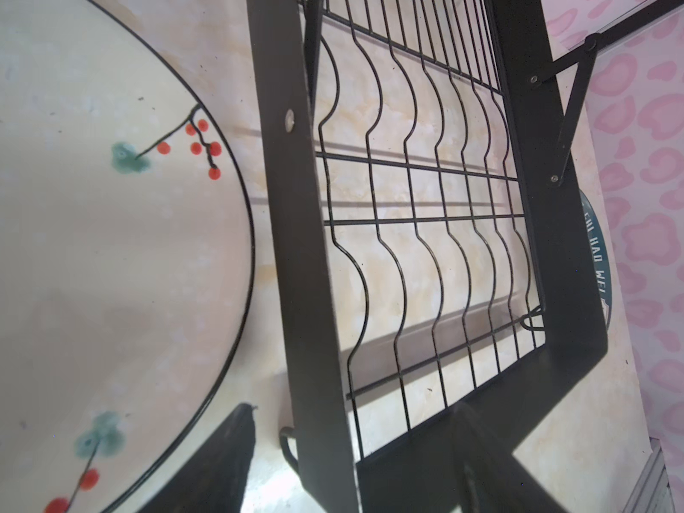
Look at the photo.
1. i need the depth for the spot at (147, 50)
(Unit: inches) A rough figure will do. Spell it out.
Five inches.
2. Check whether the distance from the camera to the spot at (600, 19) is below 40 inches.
Yes.
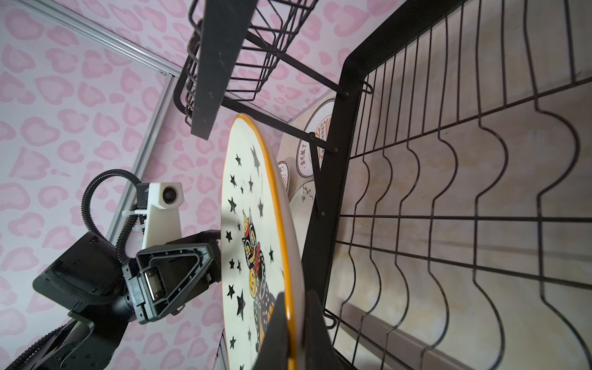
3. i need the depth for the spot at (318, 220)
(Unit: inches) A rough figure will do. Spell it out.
Twelve inches.
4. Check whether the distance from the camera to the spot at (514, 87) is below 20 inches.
Yes.
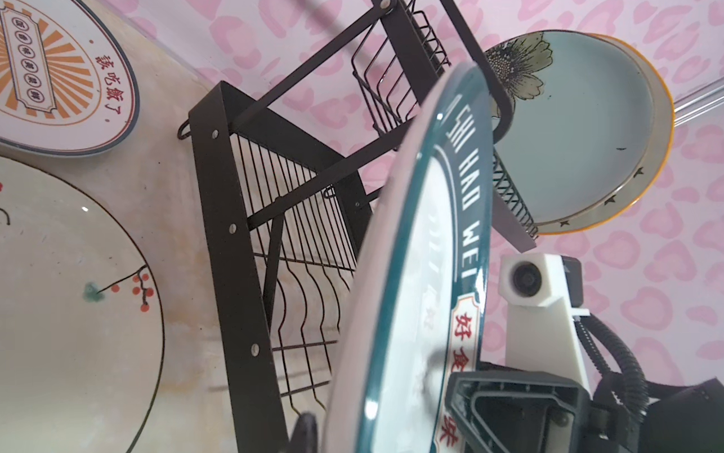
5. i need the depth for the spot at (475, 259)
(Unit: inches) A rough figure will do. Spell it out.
Eight inches.
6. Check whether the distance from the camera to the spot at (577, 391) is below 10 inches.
Yes.
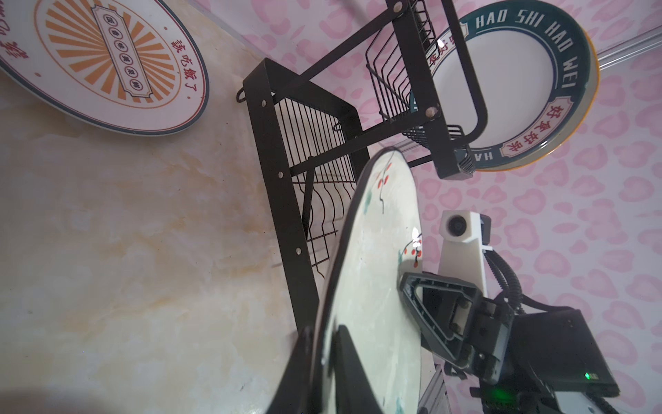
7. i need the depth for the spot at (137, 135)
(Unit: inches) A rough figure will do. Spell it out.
Nine inches.
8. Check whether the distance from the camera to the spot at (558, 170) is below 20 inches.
No.
